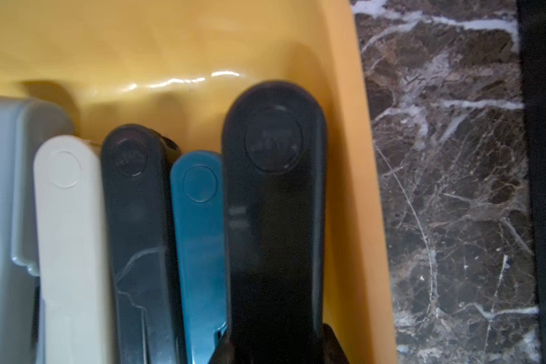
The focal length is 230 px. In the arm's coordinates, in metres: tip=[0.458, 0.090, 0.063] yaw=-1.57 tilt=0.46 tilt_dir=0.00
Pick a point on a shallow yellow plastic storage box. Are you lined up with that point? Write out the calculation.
Shallow yellow plastic storage box: pixel (155, 62)
Going straight down, the gripper lands at: (276, 335)
Error right in the image ≈ -0.065 m
Error up in the image ≈ 0.120 m
Image right, in the arm's axes = (cos(yaw), sin(yaw)) = (cos(-1.57), sin(-1.57)) = (0.001, -1.000)
Image up, in the arm's axes = (-sin(yaw), cos(yaw)) = (1.000, 0.001)
Move = error right × image right + error up × image up = -0.065 × (0.001, -1.000) + 0.120 × (1.000, 0.001) = (0.120, 0.065) m
New position = tip + move = (0.458, 0.090) + (0.120, 0.065) = (0.578, 0.155) m
Length of the move = √(0.120² + 0.065²) = 0.136 m
Lined up (within 0.02 m)? 0.136 ≥ 0.02, so no
